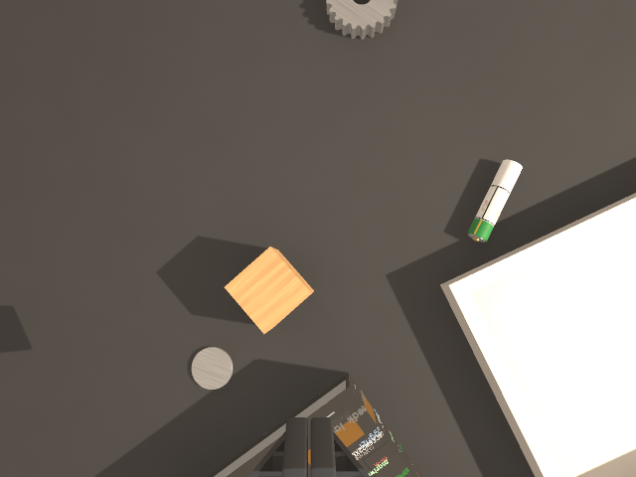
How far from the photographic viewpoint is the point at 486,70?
0.849ft

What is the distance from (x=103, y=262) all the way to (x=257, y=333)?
94 millimetres

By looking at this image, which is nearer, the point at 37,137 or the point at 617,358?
the point at 617,358

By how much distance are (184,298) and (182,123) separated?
9.8 cm

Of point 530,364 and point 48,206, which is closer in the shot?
point 530,364

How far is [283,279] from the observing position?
0.738 feet

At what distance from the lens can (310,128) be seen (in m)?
0.261

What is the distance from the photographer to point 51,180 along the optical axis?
26.6 centimetres

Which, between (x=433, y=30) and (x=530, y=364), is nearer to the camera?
(x=530, y=364)

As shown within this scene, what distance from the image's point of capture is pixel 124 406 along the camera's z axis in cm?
25.3

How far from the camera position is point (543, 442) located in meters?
0.221

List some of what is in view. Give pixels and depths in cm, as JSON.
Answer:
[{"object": "cube", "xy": [268, 289], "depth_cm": 22.5}, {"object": "gear", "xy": [361, 16], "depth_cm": 25.4}, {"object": "battery", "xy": [495, 201], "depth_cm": 24.2}, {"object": "coin", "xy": [212, 368], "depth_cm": 25.0}]

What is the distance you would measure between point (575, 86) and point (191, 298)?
238mm

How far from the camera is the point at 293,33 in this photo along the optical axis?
266mm

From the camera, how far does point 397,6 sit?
0.264 meters

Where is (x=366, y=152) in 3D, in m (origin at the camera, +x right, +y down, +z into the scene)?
(0.026, -0.047, 0.258)

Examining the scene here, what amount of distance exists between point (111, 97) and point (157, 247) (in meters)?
0.091

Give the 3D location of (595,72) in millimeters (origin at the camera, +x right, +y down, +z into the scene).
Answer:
(151, -90, 256)
